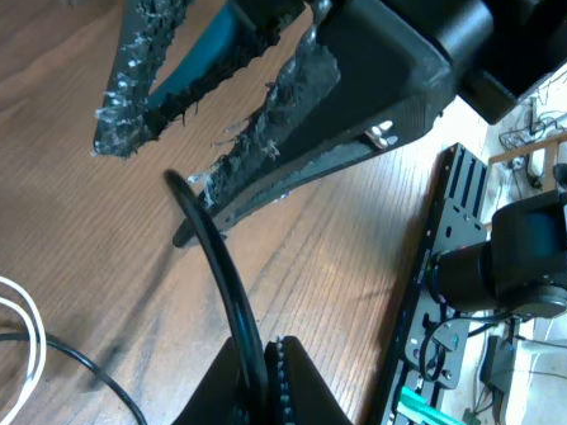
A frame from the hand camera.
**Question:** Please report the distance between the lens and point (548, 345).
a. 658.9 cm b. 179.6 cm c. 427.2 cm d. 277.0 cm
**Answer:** b. 179.6 cm

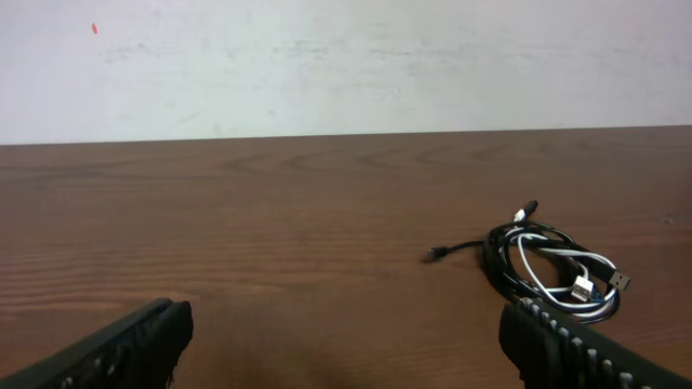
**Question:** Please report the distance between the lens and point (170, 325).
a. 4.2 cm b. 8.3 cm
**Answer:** b. 8.3 cm

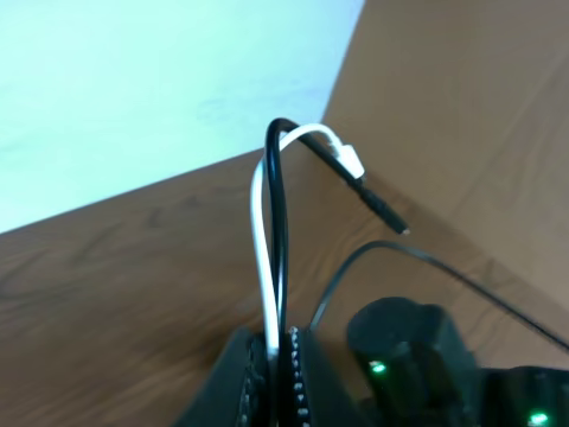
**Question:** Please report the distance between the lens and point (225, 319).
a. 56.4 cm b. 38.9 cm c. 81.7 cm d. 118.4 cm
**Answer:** a. 56.4 cm

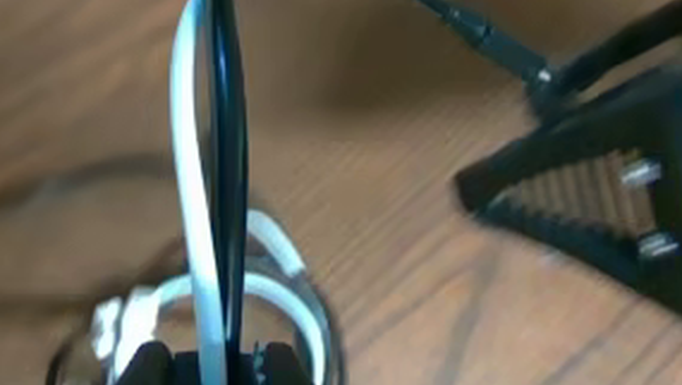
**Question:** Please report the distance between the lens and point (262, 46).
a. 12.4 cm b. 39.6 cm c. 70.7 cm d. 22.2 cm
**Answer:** b. 39.6 cm

